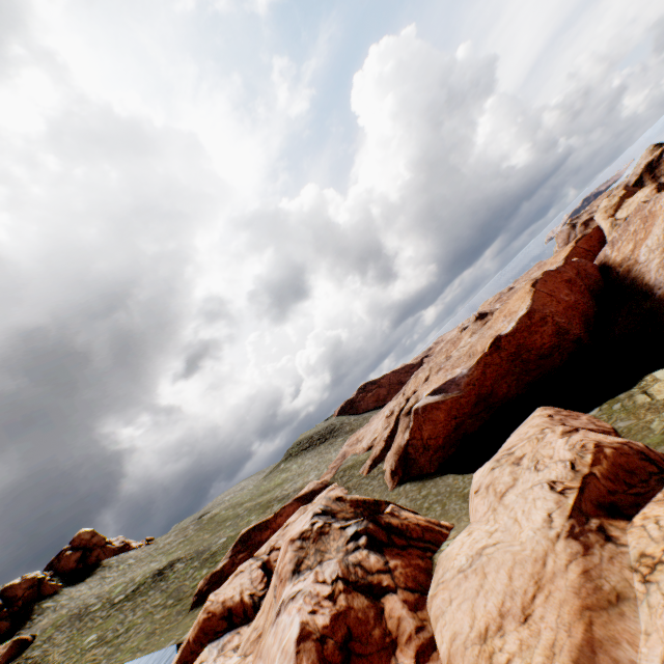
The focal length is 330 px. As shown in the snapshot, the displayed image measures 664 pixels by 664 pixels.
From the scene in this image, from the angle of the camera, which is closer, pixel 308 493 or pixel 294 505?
pixel 294 505

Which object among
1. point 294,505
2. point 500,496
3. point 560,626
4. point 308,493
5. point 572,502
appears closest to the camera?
point 560,626

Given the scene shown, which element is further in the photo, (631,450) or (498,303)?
(498,303)

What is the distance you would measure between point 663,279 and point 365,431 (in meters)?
40.7

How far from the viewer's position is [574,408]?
26.6m

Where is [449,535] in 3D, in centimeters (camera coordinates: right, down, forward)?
(710, 1230, 2003)

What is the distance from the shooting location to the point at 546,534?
13.1m

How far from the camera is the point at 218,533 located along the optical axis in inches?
1853

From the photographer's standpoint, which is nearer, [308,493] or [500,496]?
[500,496]

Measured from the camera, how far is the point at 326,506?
21922 mm

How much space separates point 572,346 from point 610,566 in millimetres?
29846

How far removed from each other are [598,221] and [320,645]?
243 feet

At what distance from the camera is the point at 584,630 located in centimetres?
996

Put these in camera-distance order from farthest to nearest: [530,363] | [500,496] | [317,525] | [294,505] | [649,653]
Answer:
1. [294,505]
2. [530,363]
3. [317,525]
4. [500,496]
5. [649,653]

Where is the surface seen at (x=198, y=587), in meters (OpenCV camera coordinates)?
(-13.48, 25.85, 33.56)

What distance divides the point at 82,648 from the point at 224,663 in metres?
27.8

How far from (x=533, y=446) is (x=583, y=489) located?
543 centimetres

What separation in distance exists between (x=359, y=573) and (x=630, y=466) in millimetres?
12726

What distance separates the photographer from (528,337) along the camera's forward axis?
33.7 meters

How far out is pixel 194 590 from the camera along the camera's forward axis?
34.4 metres

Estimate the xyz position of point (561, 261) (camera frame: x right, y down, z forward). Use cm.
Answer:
(3089, -941, 4462)

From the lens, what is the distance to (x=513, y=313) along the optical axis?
3697 cm

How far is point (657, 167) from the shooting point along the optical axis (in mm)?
58438
